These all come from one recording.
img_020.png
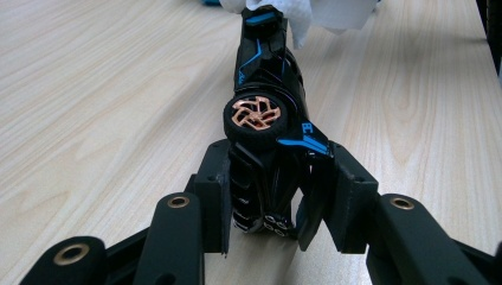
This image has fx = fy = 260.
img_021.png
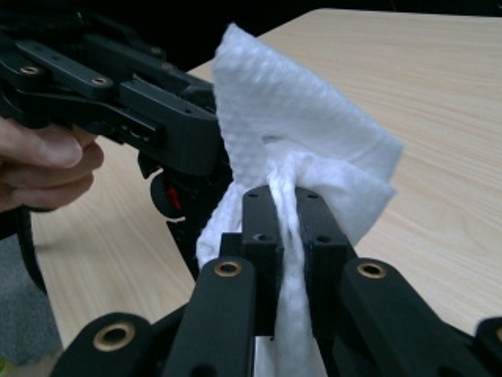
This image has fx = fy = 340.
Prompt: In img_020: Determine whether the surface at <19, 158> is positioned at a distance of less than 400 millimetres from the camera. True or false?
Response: true

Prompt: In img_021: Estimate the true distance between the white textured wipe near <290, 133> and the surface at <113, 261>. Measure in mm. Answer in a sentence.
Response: The vector from the white textured wipe near <290, 133> to the surface at <113, 261> has a length of 214 millimetres.

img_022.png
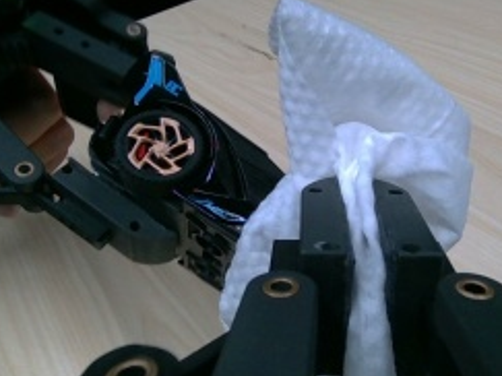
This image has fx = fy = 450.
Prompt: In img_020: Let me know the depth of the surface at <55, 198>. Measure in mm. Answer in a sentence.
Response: Seen from the camera, the surface at <55, 198> lies at a depth of 139 millimetres.

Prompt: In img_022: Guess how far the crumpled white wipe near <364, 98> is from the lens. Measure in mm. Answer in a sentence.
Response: The crumpled white wipe near <364, 98> appears at a camera distance of 114 millimetres.

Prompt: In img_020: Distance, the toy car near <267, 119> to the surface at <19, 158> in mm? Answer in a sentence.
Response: The direct distance between the toy car near <267, 119> and the surface at <19, 158> works out to 167 millimetres.

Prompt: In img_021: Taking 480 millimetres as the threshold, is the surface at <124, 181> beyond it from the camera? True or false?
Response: false

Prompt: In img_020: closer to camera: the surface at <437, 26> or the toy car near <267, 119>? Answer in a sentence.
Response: Comparing the surface at <437, 26> and the toy car near <267, 119>, the smaller distance from the camera belongs to the toy car near <267, 119>.

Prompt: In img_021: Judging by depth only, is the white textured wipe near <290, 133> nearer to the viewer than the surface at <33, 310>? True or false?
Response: true

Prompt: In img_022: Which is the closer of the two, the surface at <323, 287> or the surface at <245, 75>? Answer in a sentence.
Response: Looking at the surface at <323, 287> and the surface at <245, 75>, what sits nearer the lens is the surface at <323, 287>.

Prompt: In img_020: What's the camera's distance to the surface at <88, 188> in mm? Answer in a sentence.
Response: The distance between the lens and the surface at <88, 188> is 143 millimetres.

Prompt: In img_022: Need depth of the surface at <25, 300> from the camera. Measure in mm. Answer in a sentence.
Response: The surface at <25, 300> has a depth from the camera of 237 millimetres.

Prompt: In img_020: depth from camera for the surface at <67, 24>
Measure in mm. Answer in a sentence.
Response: The camera's distance to the surface at <67, 24> comes out to 266 millimetres.

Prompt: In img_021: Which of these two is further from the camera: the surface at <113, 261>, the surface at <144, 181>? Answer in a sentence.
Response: Of the surface at <113, 261> and the surface at <144, 181>, the more remote from the camera is the surface at <144, 181>.

